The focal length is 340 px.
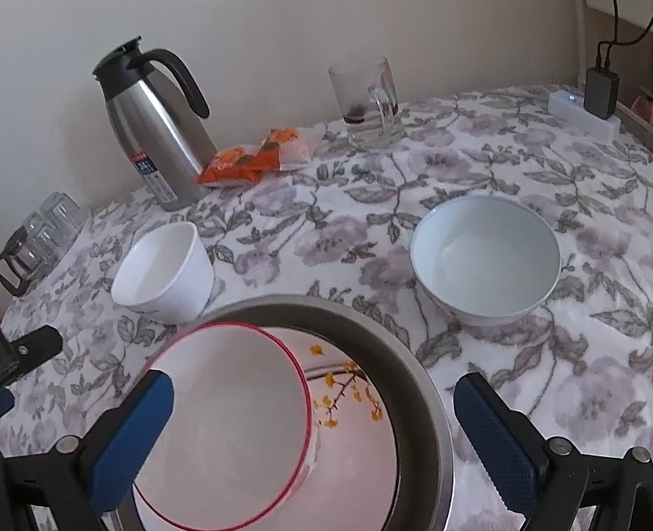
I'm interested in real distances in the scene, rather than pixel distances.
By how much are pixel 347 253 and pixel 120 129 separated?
0.379 m

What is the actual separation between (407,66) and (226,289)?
0.461 meters

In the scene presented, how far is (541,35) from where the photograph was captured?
40.9 cm

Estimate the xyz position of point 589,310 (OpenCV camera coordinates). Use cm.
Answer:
(21.4, 3.4, 21.0)

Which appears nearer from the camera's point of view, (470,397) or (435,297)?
(470,397)

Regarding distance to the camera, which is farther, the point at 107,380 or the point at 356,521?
the point at 107,380

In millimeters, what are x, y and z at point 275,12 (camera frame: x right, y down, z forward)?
(-75, -402, 420)

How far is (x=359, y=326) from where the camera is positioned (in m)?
0.201

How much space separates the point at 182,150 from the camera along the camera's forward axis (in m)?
0.441

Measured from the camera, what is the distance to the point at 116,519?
0.149 meters

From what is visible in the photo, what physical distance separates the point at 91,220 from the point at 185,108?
0.385m

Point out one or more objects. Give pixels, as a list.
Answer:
- red-rimmed bowl [228, 436]

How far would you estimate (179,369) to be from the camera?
186 millimetres

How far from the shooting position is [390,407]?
0.166 m

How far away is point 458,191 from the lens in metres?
0.329

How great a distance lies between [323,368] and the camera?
0.675 ft

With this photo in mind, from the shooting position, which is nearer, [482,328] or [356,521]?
[356,521]

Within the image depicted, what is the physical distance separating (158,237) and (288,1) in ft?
1.344
